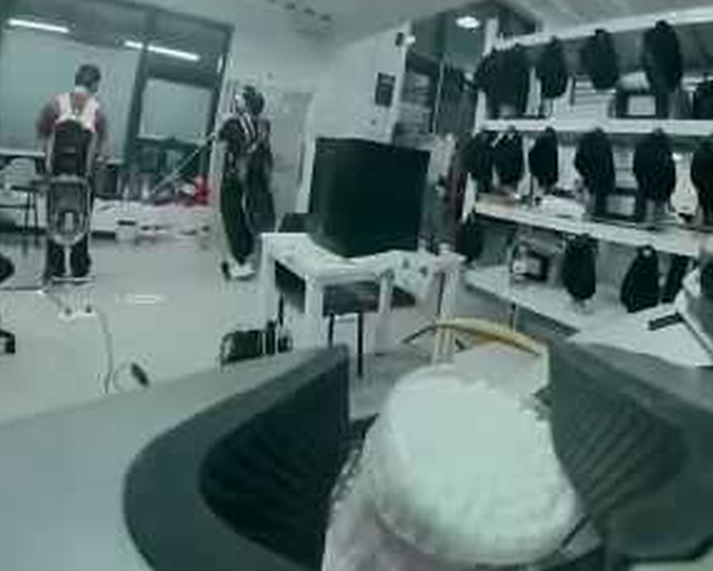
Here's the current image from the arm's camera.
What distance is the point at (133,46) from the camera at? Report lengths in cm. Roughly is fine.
340 cm
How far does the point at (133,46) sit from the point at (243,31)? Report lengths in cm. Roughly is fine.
123 cm
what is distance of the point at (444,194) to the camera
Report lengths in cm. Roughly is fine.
532 cm
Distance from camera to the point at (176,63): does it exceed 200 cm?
yes
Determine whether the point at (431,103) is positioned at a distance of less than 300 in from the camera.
yes
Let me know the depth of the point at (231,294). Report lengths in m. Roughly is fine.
2.94 m
